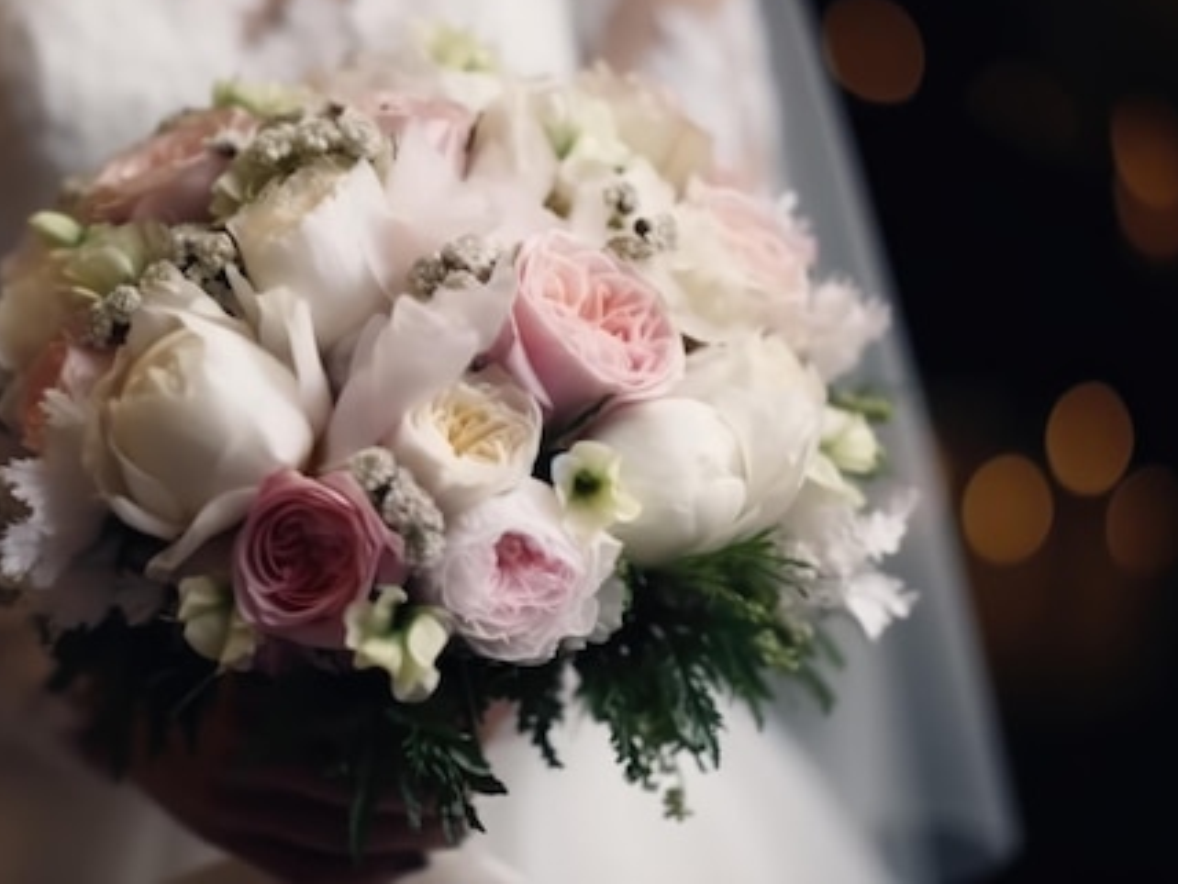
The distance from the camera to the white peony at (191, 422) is 857mm.
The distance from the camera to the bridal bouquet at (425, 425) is 860mm.
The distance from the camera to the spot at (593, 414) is 893mm.
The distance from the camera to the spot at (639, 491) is 877mm.
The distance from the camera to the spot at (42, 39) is 1216mm.
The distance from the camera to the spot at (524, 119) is 949mm.
